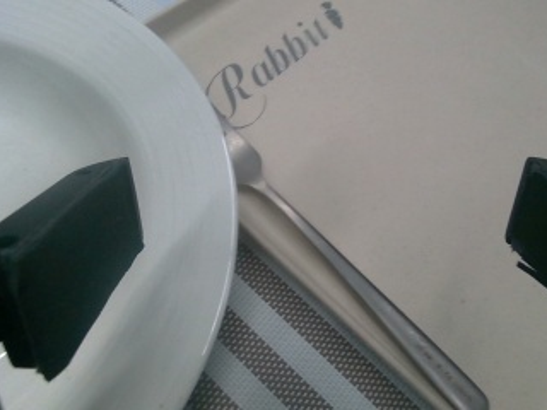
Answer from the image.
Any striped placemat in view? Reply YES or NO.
YES
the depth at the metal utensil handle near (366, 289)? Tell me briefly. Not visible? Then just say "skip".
15 cm or so.
